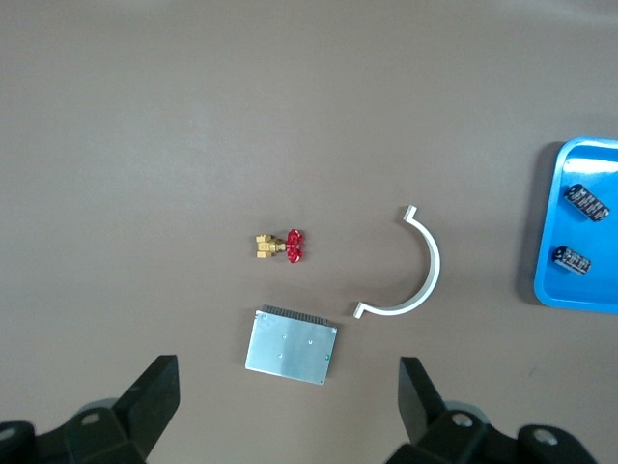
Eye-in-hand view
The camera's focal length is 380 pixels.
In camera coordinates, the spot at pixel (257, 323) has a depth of 58.6 centimetres.
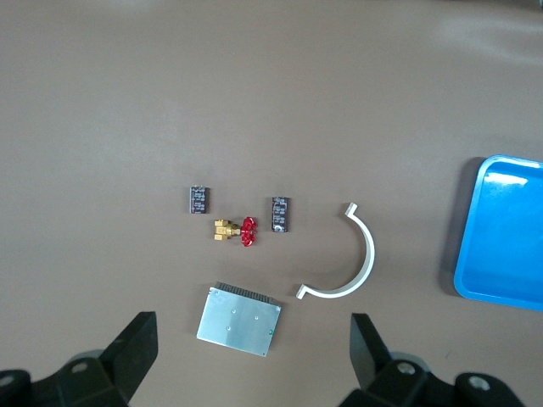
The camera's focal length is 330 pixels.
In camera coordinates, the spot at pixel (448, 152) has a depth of 59.9 centimetres.
